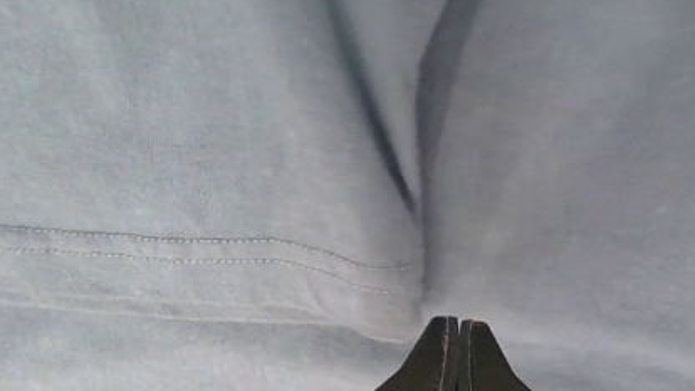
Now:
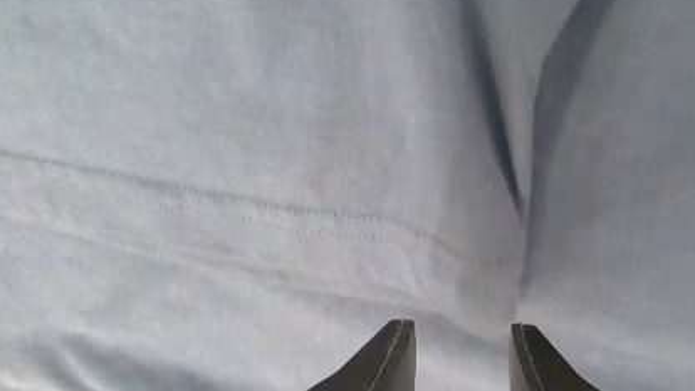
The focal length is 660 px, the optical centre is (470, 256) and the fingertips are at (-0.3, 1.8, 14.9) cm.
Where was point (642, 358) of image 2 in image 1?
[545, 346]
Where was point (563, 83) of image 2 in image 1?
[439, 83]
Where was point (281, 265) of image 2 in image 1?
[168, 300]
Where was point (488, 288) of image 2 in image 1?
[392, 294]
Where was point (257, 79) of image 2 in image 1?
[120, 106]
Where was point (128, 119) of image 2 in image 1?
out of view
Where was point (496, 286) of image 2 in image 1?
[399, 291]
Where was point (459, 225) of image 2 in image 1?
[354, 236]
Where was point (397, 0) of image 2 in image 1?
[261, 14]
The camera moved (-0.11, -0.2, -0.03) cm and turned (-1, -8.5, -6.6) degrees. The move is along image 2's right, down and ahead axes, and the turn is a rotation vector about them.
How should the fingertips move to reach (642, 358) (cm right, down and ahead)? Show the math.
In image 1: (545, 346)
Lens distortion: small
With the camera's turn undone = (545, 346) rotated by (1, 8.5, 6.6) degrees = (635, 351)
Shift in x = 635 - 642 = -7 px, too small to triangulate
Depth ≈ 17.7 cm
Right of the camera = (x - centre x) * depth / focal length = (642 - 470) * 17.7 / 660 = 4.6 cm
Down from the camera = (y - centre y) * depth / focal length = (358 - 256) * 17.7 / 660 = 2.7 cm
Offset = (right, down, depth) - fingertips = (4.6, 2.7, 17.7) - (-0.3, 1.8, 14.9) = (4.9, 0.9, 2.8) cm
If I closed now, would that point be between the fingertips? no
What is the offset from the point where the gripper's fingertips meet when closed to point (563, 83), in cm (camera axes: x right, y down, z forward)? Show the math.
In image 1: (439, 83)
Lens distortion: small
With the camera's turn undone = (439, 83) rotated by (1, 8.5, 6.6) degrees = (558, 73)
Shift in y = 73 - 83 = -10 px
Pixels from centre = 73 - 256 = -183 px
Depth = (focal length * move down - pixels from centre * move ahead) / shift = (660 * (-0.2) - (-183) * (-0.03)) / (-10) = (-132 - 5.49) / (-10) = -137.49 / (-10) = 13.7 cm
Right of the camera = (x - centre x) * depth / focal length = (563 - 470) * 13.7 / 660 = 1.9 cm
Down from the camera = (y - centre y) * depth / focal length = (83 - 256) * 13.7 / 660 = -3.6 cm
Offset = (right, down, depth) - fingertips = (1.9, -3.6, 13.7) - (-0.3, 1.8, 14.9) = (2.2, -5.4, -1.2) cm
If I closed now, would that point be between the fingertips? no
